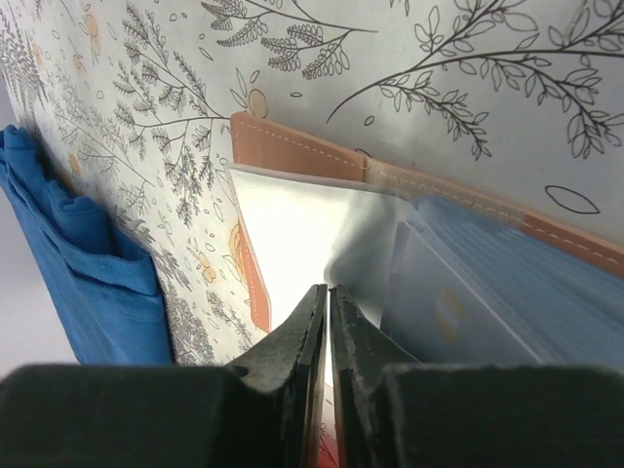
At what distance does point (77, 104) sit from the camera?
288mm

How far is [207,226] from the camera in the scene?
8.46 inches

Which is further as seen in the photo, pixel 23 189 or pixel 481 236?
pixel 23 189

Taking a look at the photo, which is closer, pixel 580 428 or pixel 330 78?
pixel 580 428

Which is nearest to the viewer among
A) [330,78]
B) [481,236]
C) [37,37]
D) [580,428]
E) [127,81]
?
[580,428]

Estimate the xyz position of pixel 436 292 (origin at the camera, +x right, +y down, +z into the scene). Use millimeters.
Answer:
(32, 15, 108)

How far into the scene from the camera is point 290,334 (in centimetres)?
9.6

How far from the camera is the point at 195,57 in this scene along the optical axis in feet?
0.56

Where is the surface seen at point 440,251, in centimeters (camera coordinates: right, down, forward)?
(3.3, 0.4, 10.7)

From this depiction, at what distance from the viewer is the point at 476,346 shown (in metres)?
0.10

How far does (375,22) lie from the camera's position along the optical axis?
0.11m

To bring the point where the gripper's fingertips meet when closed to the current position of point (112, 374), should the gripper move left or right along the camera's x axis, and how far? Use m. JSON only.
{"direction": "left", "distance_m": 0.021}

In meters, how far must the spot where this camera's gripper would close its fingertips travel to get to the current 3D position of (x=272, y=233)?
0.04

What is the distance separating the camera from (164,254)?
0.27 meters

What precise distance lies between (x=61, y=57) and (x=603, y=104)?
1.005 feet

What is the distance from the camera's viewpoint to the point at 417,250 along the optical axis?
4.35 inches

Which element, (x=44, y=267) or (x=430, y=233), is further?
(x=44, y=267)

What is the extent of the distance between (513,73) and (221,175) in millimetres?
129

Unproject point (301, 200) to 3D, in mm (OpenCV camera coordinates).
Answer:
(-3, -12, 151)

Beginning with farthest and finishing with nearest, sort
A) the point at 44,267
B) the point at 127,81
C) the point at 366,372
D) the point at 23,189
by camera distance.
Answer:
1. the point at 44,267
2. the point at 23,189
3. the point at 127,81
4. the point at 366,372

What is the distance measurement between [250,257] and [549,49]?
5.62 inches

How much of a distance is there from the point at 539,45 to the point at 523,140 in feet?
0.06

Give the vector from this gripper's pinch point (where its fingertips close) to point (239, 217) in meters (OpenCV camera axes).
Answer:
(-0.038, -0.027, 0.038)

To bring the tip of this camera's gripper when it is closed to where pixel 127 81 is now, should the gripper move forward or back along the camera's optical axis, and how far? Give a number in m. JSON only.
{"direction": "forward", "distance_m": 0.072}

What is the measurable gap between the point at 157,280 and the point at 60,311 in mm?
273

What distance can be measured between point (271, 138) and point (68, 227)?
8.50 inches

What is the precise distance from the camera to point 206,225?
21.5 centimetres
